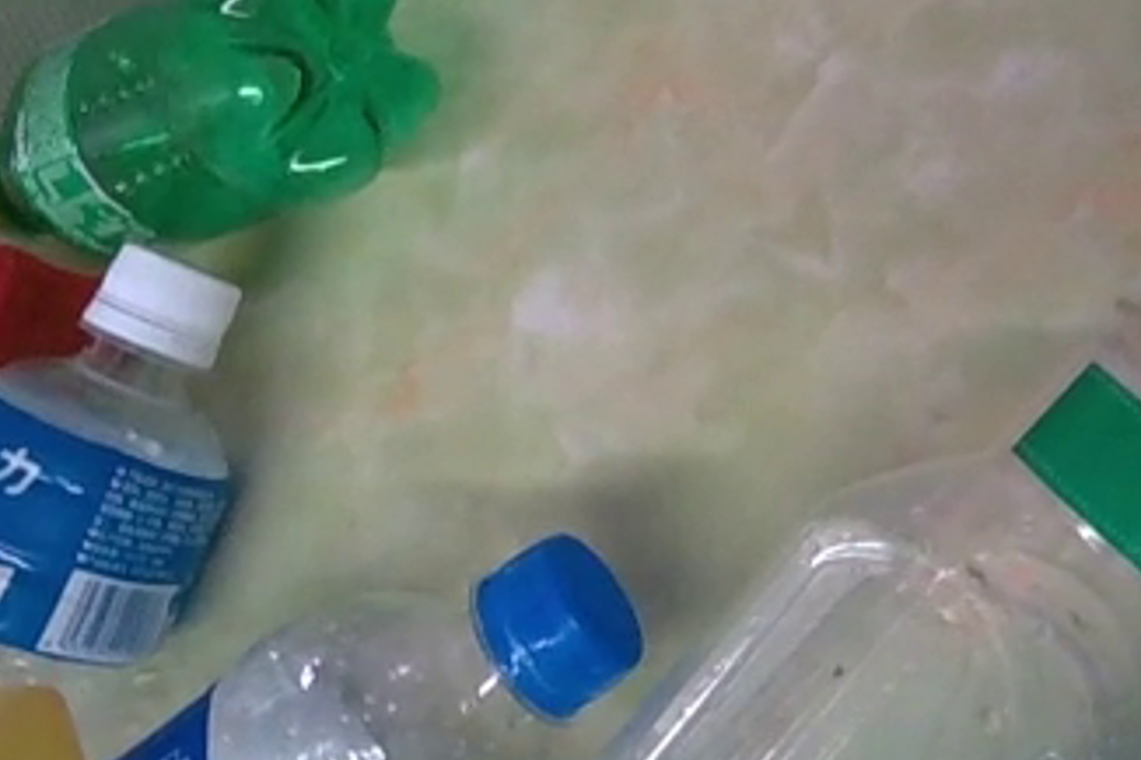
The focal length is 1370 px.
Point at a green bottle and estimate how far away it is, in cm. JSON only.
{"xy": [239, 99], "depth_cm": 30.5}
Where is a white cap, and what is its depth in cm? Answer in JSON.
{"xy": [169, 309], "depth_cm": 30.8}
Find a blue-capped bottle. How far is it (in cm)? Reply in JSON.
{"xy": [369, 744], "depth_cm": 24.2}
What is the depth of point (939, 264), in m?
0.274
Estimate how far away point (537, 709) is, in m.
0.250
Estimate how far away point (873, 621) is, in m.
0.195
